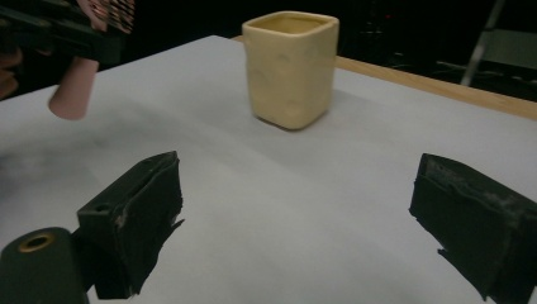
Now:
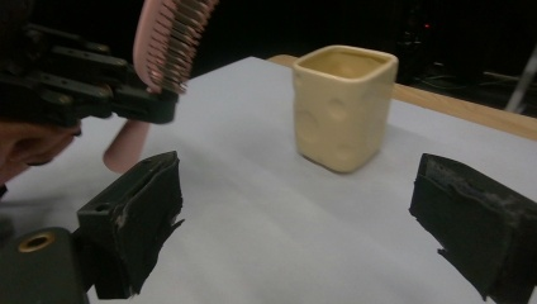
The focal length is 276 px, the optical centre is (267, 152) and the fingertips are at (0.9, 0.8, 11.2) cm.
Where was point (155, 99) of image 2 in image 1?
[99, 35]
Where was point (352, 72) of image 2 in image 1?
[296, 30]
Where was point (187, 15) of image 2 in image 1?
out of view
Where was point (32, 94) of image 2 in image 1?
out of view
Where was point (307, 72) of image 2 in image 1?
[255, 31]
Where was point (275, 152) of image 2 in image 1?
[231, 115]
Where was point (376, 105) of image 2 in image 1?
[320, 63]
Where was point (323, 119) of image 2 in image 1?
[271, 76]
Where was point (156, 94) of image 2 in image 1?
[101, 31]
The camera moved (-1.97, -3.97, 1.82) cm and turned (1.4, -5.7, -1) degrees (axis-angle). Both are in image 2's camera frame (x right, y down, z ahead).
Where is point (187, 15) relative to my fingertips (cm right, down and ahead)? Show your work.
In image 1: out of view, so can't triangulate
Depth ≈ 16.3 cm
Right of the camera = (x - centre x) · depth / focal length = (187 - 267) · 16.3 / 276 = -4.7 cm
Down from the camera = (y - centre y) · depth / focal length = (15 - 152) · 16.3 / 276 = -8.1 cm
From the fingertips = (right, down, depth) - fingertips = (-4.7, -8.1, 16.3) - (0.9, 0.8, 11.2) = (-5.6, -8.9, 5.1) cm
Is that point where the fingertips would close? no
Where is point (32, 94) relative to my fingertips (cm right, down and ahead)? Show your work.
In image 1: out of view, so can't triangulate
Depth ≈ 16.8 cm
Right of the camera ≈ -14.5 cm
Down from the camera ≈ -3.6 cm
From the fingertips = (right, down, depth) - fingertips = (-14.5, -3.6, 16.8) - (0.9, 0.8, 11.2) = (-15.4, -4.4, 5.6) cm
Is that point where the fingertips would close? no
